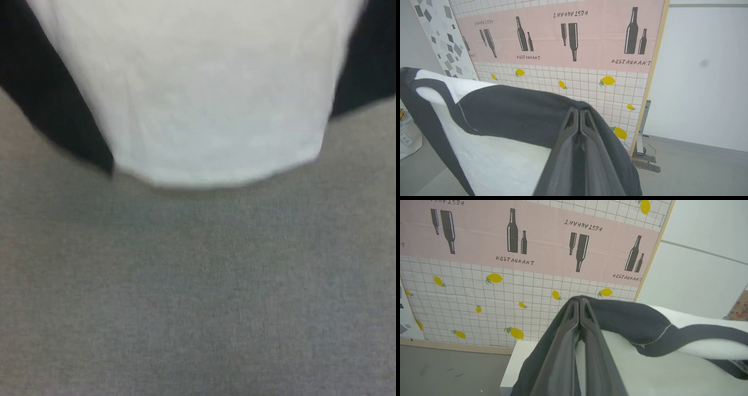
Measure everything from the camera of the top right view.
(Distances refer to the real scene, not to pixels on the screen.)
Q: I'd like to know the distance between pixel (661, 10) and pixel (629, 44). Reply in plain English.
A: The 3D distance between pixel (661, 10) and pixel (629, 44) comes to 16.1 cm.
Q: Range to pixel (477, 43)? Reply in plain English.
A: Pixel (477, 43) lies at roughly 93.3 cm from the camera.
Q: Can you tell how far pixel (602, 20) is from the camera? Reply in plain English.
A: Along the camera's viewing axis, pixel (602, 20) is 59.9 cm out.
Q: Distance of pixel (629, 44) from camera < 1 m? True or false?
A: True.
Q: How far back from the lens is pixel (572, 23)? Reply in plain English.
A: The distance between the lens and pixel (572, 23) is 64.8 cm.
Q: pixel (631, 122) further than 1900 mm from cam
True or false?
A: False.
